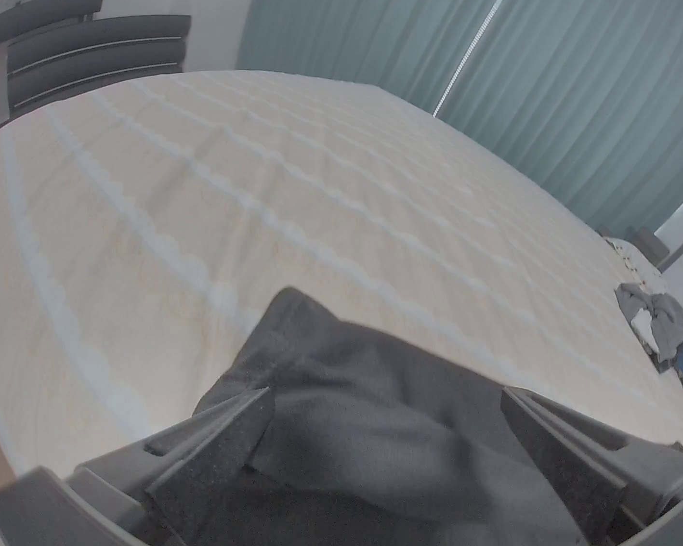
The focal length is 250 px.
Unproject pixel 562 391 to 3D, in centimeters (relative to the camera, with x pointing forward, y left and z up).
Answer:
(15.8, -19.5, -11.0)

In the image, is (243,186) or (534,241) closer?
(243,186)

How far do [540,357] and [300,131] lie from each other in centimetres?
40.0

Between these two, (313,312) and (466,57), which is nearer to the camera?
(313,312)

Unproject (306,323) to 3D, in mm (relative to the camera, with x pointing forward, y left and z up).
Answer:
(143, 21, -29)

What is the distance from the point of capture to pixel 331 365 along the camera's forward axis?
0.13 m

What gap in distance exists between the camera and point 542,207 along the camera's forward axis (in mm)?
608

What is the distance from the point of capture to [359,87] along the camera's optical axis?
866mm

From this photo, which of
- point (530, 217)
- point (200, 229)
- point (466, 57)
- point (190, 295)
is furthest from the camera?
point (466, 57)

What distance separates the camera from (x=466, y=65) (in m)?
1.01

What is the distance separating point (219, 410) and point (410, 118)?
880 mm

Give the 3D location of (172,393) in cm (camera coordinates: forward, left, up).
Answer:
(9.9, 7.9, -5.4)

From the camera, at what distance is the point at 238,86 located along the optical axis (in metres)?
0.41

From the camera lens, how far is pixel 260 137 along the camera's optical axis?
28.1 centimetres

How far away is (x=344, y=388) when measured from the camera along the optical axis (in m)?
0.12

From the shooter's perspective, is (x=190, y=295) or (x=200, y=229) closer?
(x=190, y=295)

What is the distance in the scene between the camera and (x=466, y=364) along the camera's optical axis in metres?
0.16

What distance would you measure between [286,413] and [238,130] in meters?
0.31

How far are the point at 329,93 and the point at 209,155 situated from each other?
52.3 cm

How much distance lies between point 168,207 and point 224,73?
1.712 feet

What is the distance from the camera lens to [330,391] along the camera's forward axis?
12.0 centimetres

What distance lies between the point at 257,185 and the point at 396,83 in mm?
1511

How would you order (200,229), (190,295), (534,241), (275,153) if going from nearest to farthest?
1. (190,295)
2. (200,229)
3. (275,153)
4. (534,241)
